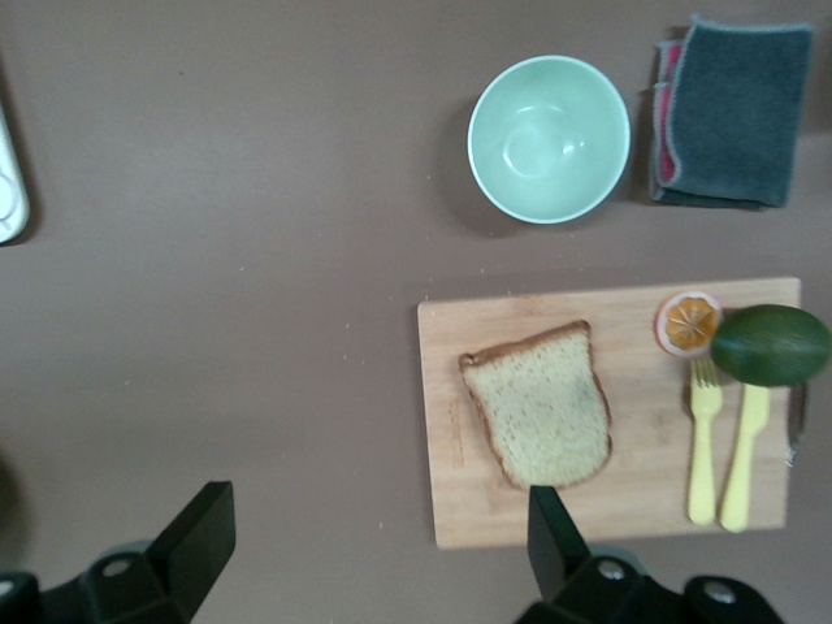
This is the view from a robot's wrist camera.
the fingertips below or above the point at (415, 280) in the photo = below
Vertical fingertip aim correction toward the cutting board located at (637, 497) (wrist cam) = down
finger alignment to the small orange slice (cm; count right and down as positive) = [24.4, -2.5]
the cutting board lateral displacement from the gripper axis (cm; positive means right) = 21.6
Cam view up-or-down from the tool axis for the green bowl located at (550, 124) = up
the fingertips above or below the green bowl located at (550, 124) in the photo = below
